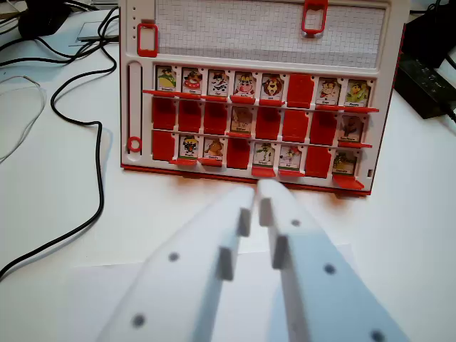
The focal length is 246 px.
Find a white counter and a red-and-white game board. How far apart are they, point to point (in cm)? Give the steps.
White counter: pixel (57, 213), depth ≈ 28.9 cm
Red-and-white game board: pixel (256, 43), depth ≈ 27.2 cm
Gap in the image plane ≈ 30.0 cm
Depth gap = 28.9 − 27.2 = 1.7 cm
Total distance = √(gap in the image plane² + depth gap²) = √(30.0² + 1.7²) = 30.0 cm
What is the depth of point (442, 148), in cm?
33.7
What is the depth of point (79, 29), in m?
0.533
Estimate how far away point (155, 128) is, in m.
0.302
